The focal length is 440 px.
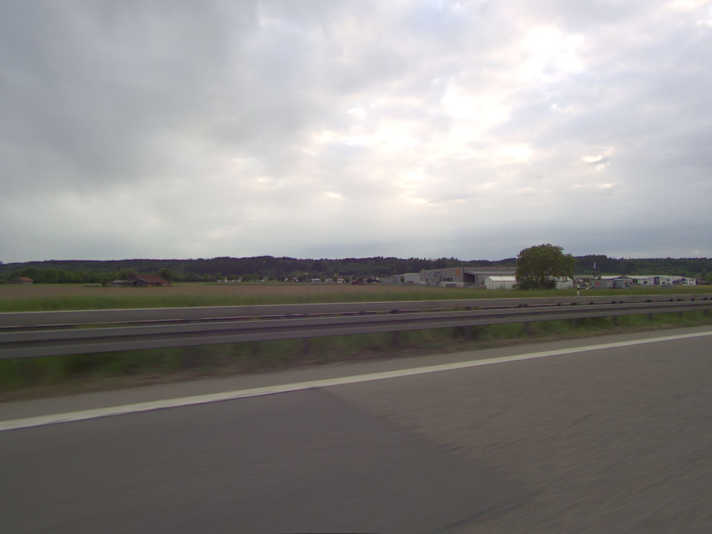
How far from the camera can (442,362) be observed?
7.47 m

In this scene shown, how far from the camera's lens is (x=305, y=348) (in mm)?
7484

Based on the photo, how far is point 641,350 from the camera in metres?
9.12

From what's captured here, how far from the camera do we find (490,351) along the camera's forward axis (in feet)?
28.2

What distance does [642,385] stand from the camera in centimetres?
619

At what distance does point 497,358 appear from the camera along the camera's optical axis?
7.82m

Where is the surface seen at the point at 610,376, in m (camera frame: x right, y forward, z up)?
(3.82, 6.77, -1.58)

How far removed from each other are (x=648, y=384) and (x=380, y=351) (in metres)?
4.05

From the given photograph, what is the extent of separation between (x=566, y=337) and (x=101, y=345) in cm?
968

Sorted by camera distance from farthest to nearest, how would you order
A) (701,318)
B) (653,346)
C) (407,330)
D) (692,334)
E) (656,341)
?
(701,318) > (692,334) > (656,341) > (653,346) > (407,330)

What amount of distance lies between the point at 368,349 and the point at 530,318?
14.5ft

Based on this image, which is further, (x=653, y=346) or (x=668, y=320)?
(x=668, y=320)

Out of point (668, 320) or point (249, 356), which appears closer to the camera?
point (249, 356)

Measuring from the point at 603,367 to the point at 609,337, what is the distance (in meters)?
4.01

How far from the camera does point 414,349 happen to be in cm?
860

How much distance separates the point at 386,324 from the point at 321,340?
123cm

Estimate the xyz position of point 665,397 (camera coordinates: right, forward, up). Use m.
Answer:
(3.83, 5.62, -1.56)

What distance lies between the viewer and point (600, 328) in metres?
12.1

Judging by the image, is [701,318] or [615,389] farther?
[701,318]

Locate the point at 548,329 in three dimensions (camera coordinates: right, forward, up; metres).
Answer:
(4.90, 11.41, -1.52)

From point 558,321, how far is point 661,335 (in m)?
2.32

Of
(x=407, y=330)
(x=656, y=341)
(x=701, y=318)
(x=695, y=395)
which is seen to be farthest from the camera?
(x=701, y=318)

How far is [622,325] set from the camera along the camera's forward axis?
1291 cm
